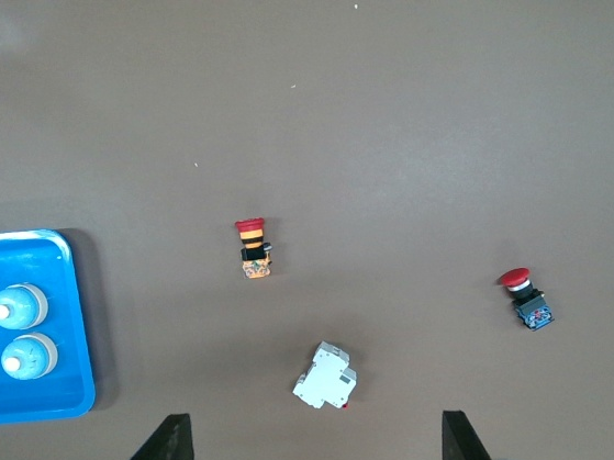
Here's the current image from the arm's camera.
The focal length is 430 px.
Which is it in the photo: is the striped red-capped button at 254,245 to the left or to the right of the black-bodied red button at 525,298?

Left.

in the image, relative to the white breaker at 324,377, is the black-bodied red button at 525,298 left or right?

Right.

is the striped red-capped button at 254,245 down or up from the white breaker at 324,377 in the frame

Up.

